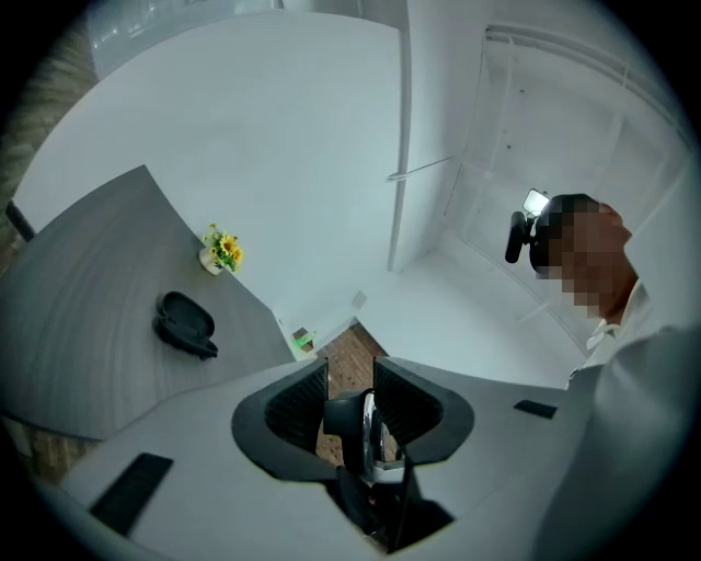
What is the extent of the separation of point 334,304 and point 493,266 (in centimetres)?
205.0

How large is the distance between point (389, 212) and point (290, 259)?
908 millimetres

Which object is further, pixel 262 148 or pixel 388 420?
pixel 262 148

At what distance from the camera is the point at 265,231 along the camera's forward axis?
32.73 inches

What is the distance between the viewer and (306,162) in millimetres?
713

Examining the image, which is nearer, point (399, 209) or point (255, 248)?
point (255, 248)

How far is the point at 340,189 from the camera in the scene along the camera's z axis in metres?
0.937

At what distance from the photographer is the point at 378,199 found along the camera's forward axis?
1.186 metres

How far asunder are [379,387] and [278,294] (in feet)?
4.051

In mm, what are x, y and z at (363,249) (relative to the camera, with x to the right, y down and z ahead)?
(125, -261, 1483)

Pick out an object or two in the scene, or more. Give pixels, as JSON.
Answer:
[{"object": "glasses", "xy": [368, 431]}, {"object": "case", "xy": [183, 325]}, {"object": "person", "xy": [597, 319]}]

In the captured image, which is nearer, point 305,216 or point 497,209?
point 305,216

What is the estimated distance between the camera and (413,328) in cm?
185.3

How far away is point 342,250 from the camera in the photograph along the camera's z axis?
132.8 cm

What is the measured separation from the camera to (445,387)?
0.201ft

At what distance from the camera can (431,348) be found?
66.75 inches

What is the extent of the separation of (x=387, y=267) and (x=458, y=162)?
4.720 feet

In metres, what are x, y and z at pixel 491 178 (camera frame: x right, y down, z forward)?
(1.374, -0.969, 1.167)
